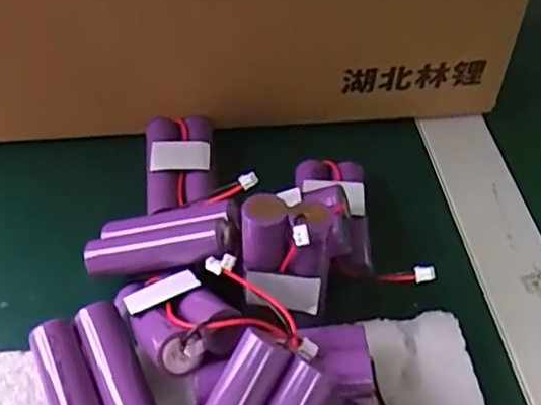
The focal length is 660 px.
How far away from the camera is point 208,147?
35.0 centimetres

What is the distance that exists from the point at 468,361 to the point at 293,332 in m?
0.085

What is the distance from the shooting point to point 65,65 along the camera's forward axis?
375 mm

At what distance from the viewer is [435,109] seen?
38.6 cm

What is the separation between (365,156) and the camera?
363 mm

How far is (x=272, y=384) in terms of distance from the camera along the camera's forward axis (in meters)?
0.226

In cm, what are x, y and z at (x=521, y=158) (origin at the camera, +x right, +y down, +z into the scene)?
(16.0, -2.8, 41.6)

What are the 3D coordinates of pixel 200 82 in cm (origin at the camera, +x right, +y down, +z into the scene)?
(-5.2, -8.8, 48.4)

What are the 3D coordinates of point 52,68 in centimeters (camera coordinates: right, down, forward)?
(-12.4, -7.6, 37.7)

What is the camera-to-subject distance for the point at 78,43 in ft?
1.133

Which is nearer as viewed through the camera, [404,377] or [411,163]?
[404,377]

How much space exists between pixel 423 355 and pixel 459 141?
0.154m

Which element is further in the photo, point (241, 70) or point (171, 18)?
point (241, 70)

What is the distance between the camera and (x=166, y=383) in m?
0.260

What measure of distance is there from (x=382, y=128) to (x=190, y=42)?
0.137 meters

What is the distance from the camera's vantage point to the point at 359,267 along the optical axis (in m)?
0.306

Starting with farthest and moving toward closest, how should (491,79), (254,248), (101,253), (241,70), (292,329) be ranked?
(241,70) > (491,79) > (101,253) > (254,248) > (292,329)

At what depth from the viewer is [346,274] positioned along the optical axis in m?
0.302

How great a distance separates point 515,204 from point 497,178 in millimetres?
20

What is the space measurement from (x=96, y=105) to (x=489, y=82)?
25.2cm

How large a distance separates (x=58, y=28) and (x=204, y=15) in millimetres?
110

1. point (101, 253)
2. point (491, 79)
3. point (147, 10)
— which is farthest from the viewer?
point (491, 79)

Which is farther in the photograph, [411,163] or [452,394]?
[411,163]
